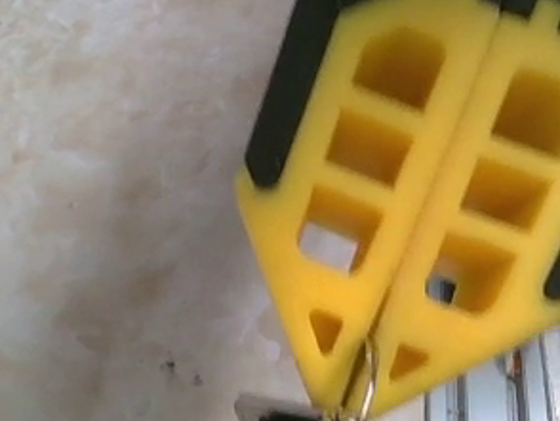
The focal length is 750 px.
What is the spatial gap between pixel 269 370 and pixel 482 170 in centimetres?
29.4

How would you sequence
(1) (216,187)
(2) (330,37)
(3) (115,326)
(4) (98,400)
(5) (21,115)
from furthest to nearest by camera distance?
(5) (21,115) → (1) (216,187) → (3) (115,326) → (4) (98,400) → (2) (330,37)

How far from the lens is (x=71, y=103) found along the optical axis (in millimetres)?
511

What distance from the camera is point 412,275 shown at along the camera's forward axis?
102 millimetres

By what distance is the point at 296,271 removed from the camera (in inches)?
4.08

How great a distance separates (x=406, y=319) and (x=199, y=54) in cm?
46.0

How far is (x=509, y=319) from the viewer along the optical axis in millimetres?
102

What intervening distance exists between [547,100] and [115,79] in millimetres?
457

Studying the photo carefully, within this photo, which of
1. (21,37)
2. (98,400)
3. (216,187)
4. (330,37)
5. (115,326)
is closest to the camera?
(330,37)

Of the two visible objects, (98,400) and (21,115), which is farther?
(21,115)

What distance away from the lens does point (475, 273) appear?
0.359 feet

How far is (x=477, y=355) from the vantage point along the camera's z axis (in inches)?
4.07

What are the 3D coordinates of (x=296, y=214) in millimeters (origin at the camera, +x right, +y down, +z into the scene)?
(2, 1, 103)

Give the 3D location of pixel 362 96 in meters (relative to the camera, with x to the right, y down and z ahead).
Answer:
(0.011, -0.015, 0.100)

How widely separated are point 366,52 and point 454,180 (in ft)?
0.068

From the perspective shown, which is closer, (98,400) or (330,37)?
(330,37)

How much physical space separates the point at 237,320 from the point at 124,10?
11.40 inches

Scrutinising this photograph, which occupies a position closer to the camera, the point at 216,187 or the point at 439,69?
the point at 439,69

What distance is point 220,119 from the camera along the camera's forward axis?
49.6 centimetres

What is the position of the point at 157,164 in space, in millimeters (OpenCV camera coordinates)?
(-75, -28, 473)

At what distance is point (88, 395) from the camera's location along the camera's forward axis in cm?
37.5

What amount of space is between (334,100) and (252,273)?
322 mm

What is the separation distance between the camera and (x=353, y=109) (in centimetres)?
10.0
